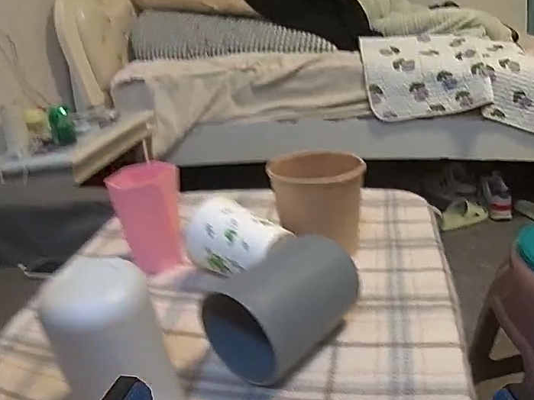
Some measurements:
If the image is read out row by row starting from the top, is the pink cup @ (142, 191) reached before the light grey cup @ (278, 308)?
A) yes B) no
A
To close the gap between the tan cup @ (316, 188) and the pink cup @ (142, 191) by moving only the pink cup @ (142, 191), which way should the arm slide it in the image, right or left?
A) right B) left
A
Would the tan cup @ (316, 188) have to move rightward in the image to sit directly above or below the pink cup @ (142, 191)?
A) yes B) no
B
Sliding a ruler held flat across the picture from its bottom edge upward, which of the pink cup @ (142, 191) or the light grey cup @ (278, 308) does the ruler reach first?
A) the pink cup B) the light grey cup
B
